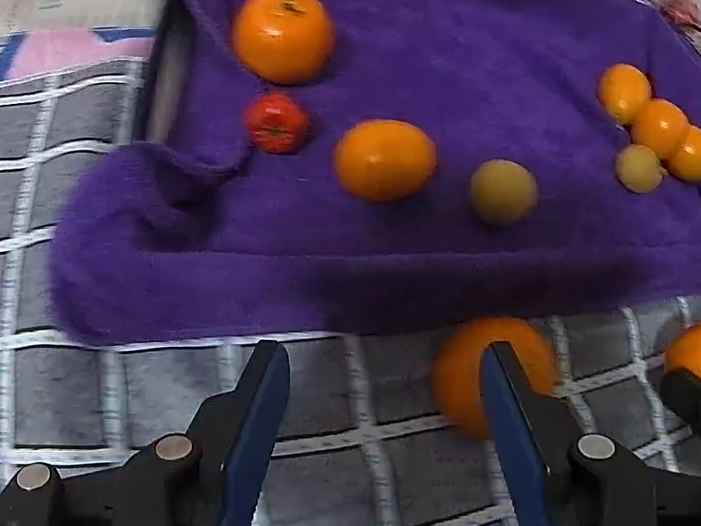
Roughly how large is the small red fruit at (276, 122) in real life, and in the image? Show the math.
Real size: about 2.3 cm
Endpoints: (254, 145), (296, 103)
Apparent size = sqrt((296 - 254)^2 + (145 - 103)^2) = 59 px
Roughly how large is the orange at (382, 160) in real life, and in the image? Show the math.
Real size: about 3.9 cm
Endpoints: (332, 160), (436, 160)
Apparent size = 436 - 332 = 104 px
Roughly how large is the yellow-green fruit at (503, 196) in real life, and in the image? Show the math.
Real size: about 2.6 cm
Endpoints: (503, 160), (503, 225)
Apparent size = 225 - 160 = 65 px
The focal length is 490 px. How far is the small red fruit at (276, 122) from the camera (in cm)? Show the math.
Distance from the camera = focal length * real size / apparent size = 490 * 2.3 / 59 = 19.1 cm
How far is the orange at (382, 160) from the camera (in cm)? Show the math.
Distance from the camera = focal length * real size / apparent size = 490 * 3.9 / 104 = 18.4 cm
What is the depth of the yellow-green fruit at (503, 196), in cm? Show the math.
Distance from the camera = focal length * real size / apparent size = 490 * 2.6 / 65 = 19.6 cm
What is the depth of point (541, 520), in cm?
6.6
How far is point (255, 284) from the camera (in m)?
0.134
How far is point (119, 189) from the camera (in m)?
0.128
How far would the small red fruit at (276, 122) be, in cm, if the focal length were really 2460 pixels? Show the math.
Distance from the camera = focal length * real size / apparent size = 2460 * 2.3 / 59 = 95.9 cm
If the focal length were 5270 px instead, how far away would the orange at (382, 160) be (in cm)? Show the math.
Distance from the camera = focal length * real size / apparent size = 5270 * 3.9 / 104 = 197.6 cm
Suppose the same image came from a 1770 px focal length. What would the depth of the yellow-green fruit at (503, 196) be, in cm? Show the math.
Distance from the camera = focal length * real size / apparent size = 1770 * 2.6 / 65 = 70.8 cm
